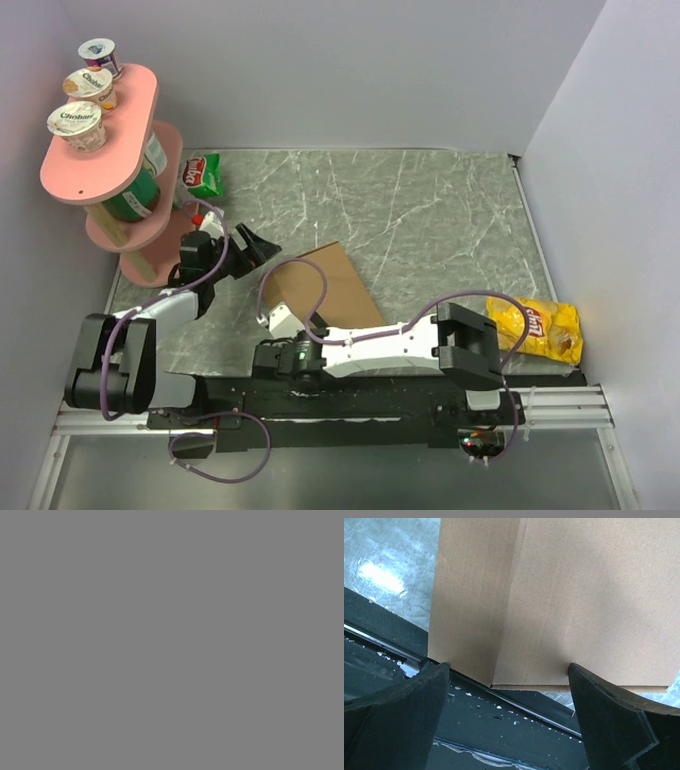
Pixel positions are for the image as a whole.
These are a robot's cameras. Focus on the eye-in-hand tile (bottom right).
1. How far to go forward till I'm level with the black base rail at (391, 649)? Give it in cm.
Roughly 2.4 cm ahead of the tips.
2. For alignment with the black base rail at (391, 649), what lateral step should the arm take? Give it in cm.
Roughly 10.0 cm left for the black base rail at (391, 649).
